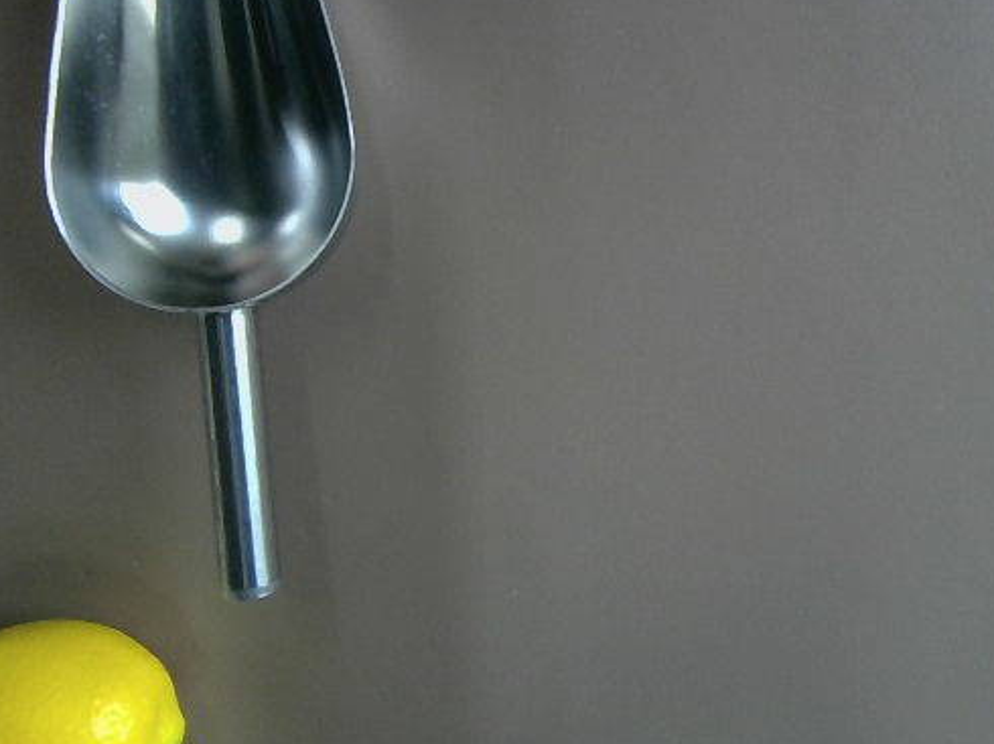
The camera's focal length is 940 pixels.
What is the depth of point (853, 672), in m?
0.377
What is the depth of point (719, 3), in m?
0.323
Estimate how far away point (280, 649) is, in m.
0.373
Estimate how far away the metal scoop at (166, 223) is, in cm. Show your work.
Real size: about 8.6 cm
Edge pixels: (54, 215), (331, 236)
Apparent size = sqrt((331 - 54)^2 + (236 - 215)^2) = 278 px
Depth = focal length * real size / apparent size = 940 * 8.6 / 278 = 29.1 cm
